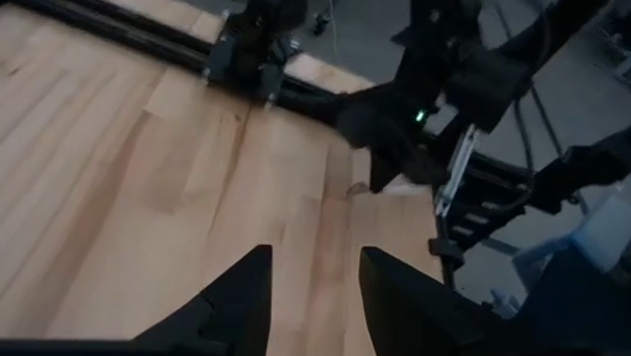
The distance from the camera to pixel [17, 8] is 0.571 m.
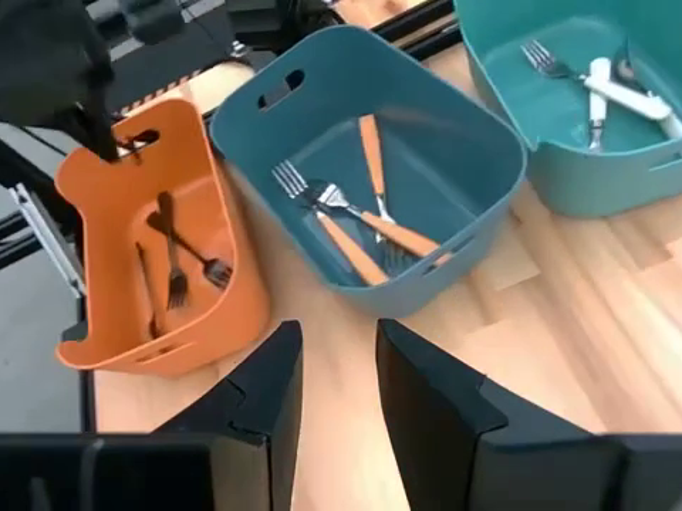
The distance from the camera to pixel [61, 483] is 0.033 m.
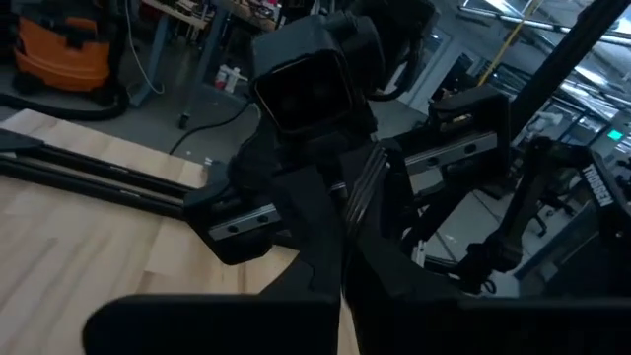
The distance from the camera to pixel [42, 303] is 0.350 m.
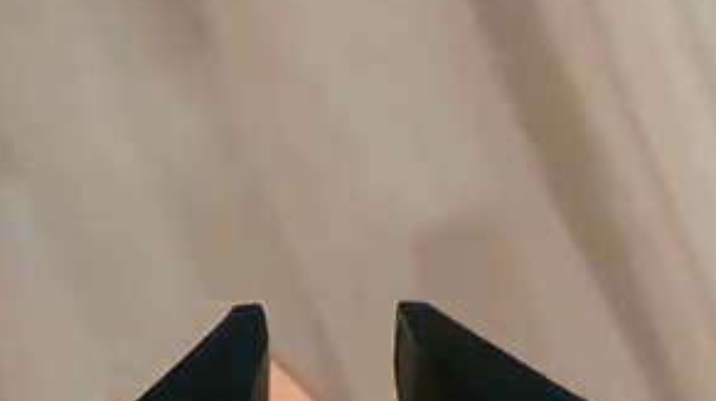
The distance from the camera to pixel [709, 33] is 0.376 m.
